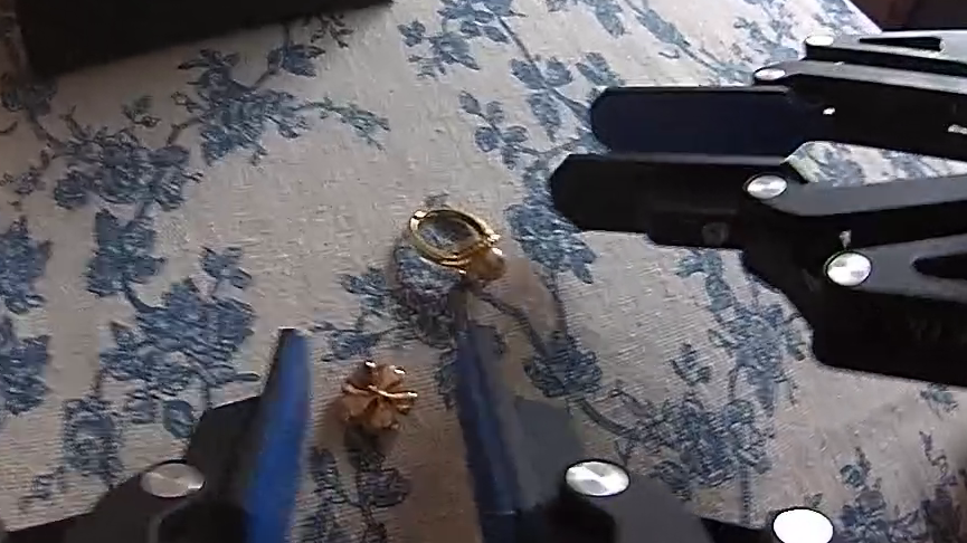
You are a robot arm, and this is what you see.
width of the small gold flower earring @ (376,402) ... 1.5 centimeters
